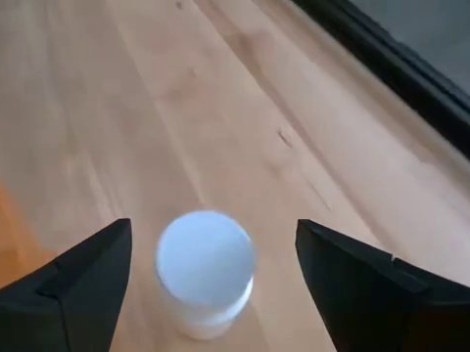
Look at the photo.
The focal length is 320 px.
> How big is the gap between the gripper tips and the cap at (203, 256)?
11 mm
